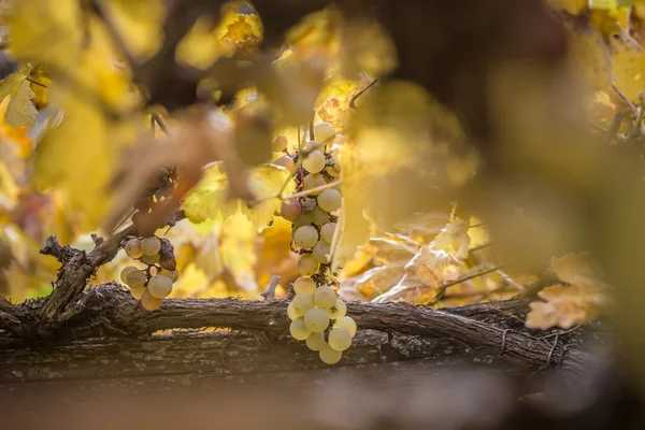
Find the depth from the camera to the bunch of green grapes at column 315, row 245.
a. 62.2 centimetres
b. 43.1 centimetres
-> a
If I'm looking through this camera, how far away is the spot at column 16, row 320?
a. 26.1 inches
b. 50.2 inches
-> a
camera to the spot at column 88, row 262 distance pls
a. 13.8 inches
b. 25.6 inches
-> b
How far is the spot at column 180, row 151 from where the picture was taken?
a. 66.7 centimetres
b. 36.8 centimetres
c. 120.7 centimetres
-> b
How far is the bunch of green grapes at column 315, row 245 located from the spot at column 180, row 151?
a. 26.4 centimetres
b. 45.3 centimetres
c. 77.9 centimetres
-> a
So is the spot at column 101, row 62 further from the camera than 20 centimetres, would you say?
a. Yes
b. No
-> a
